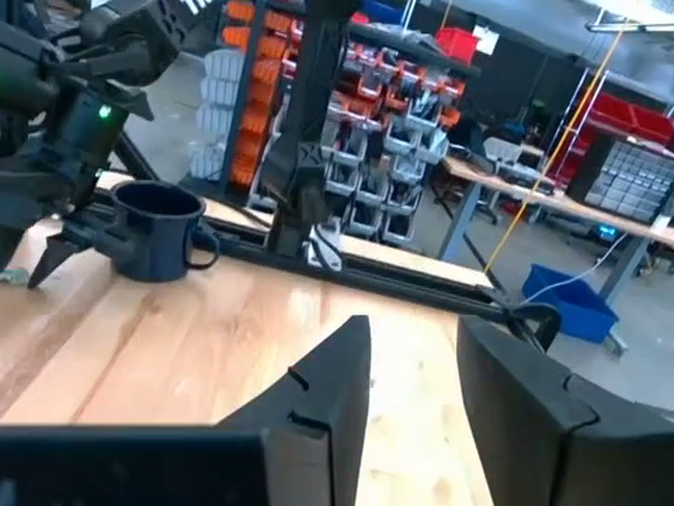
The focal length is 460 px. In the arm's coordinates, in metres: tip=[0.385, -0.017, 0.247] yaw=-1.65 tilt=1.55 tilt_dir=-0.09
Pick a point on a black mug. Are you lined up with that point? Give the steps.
Black mug: at (156, 229)
Where the gripper would land if lowered straight down: below the image
Error right in the image ≈ -0.195 m
Error up in the image ≈ 0.365 m
Image right, in the arm's axes = (cos(yaw), sin(yaw)) = (cos(-1.65), sin(-1.65)) = (-0.079, -0.997)
Image up, in the arm's axes = (-sin(yaw), cos(yaw)) = (0.997, -0.079)
Move = error right · image right + error up · image up = -0.195 · (-0.079, -0.997) + 0.365 · (0.997, -0.079) = (0.379, 0.166) m
Target = tip + move = (0.385, -0.017) + (0.379, 0.166) = (0.764, 0.149) m
Length of the move = √(0.379² + 0.166²) = 0.414 m
Lined up (within 0.02 m)? 0.414 ≥ 0.02, so no
